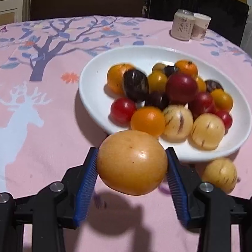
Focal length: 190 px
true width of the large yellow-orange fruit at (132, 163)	4.2 cm
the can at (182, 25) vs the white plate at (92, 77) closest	the white plate
